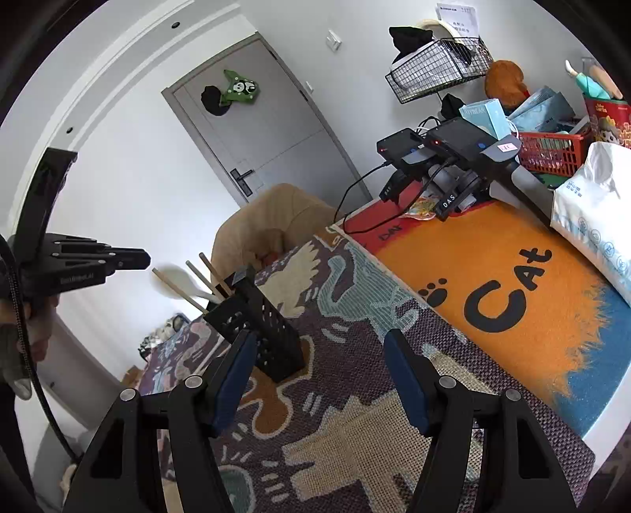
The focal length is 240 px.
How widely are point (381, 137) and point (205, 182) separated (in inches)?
49.20

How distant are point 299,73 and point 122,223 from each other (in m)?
1.781

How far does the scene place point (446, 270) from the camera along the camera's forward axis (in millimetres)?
267

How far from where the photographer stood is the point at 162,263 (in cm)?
170.3

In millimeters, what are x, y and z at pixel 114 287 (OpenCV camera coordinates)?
(-1906, 144, 1662)

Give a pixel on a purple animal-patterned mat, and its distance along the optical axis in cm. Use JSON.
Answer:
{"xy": [355, 395], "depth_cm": 19.9}

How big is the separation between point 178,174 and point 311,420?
1.858m

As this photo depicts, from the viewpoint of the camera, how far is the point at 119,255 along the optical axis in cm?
17.5

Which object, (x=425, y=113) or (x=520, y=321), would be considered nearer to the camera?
(x=520, y=321)

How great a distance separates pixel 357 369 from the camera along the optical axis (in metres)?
0.224

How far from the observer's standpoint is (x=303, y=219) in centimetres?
69.4

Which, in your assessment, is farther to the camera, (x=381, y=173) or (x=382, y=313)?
(x=381, y=173)

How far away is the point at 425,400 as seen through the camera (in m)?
0.066

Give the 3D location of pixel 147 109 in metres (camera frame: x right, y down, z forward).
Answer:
(-1.319, -1.247, 1.193)

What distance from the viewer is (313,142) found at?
1598mm

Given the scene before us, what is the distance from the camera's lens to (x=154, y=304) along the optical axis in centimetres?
181.9

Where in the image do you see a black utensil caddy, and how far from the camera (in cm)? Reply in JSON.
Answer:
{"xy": [260, 324], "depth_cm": 23.7}

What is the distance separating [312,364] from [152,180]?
190.1 cm

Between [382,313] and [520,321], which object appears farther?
[382,313]
